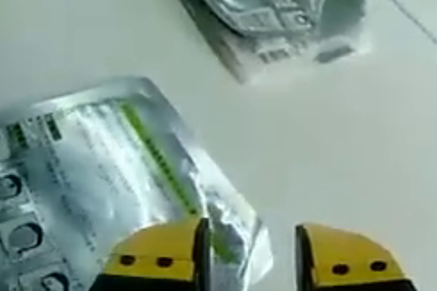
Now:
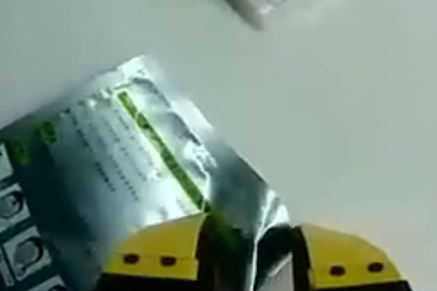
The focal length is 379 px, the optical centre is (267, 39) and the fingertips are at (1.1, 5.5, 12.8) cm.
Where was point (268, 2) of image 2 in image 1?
[253, 63]
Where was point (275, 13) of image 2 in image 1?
[257, 74]
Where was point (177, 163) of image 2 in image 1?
[174, 177]
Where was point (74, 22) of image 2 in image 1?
[76, 26]
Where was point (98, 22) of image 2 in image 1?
[101, 34]
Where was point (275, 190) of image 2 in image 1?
[256, 213]
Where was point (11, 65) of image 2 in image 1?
[8, 51]
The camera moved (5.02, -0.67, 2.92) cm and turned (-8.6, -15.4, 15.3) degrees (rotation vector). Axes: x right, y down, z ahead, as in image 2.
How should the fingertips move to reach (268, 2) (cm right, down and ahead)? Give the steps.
Same point in image 1: (253, 63)
Lens distortion: small
Without the rotation = (253, 63) rotated by (8.6, 15.4, -15.3) degrees = (355, -5)
Disparity in x = 355 − 268 = 87 px
Pixels from centre = 355 − 267 = 88 px
Depth = (focal length × move right − pixels from centre × move ahead) ÷ disparity = (379 × 5.02 − 88 × 2.92) ÷ 87 = (1902.58 − 256.96) ÷ 87 = 1645.62 ÷ 87 = 18.9 cm
Right of the camera = (x − centre x) × depth ÷ focal length = (268 − 267) × 18.9 ÷ 379 = 0.0 cm
Down from the camera = (y − centre y) × depth ÷ focal length = (2 − 39) × 18.9 ÷ 379 = -1.8 cm
From the fingertips = (right, down, depth) − fingertips = (0.0, -1.8, 18.9) − (1.1, 5.5, 12.8) = (-1.1, -7.3, 6.1) cm
Is that point where the fingertips would close? no
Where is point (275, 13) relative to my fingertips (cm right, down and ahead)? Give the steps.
Same point in image 1: (257, 74)
Lens distortion: small
Without the rotation = (257, 74) rotated by (8.6, 15.4, -15.3) degrees = (362, 5)
Disparity in x = 362 − 275 = 87 px
Pixels from centre = 362 − 267 = 95 px
Depth = (focal length × move right − pixels from centre × move ahead) ÷ disparity = (379 × 5.02 − 95 × 2.92) ÷ 87 = (1902.58 − 277.4) ÷ 87 = 1625.18 ÷ 87 = 18.7 cm
Right of the camera = (x − centre x) × depth ÷ focal length = (275 − 267) × 18.7 ÷ 379 = 0.4 cm
Down from the camera = (y − centre y) × depth ÷ focal length = (13 − 39) × 18.7 ÷ 379 = -1.3 cm
From the fingertips = (right, down, depth) − fingertips = (0.4, -1.3, 18.7) − (1.1, 5.5, 12.8) = (-0.7, -6.8, 5.9) cm
Is that point where the fingertips would close? no
